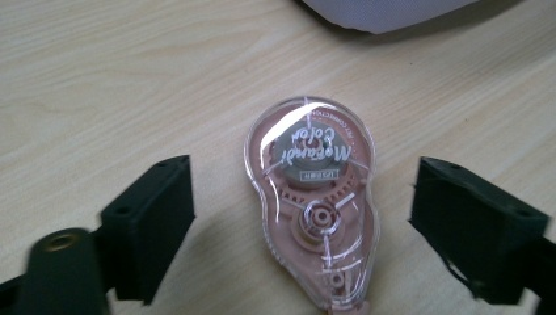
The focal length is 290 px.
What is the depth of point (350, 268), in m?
0.096
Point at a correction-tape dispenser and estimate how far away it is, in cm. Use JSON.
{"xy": [312, 200], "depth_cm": 10.3}
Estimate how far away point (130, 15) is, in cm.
16.9
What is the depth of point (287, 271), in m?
0.102
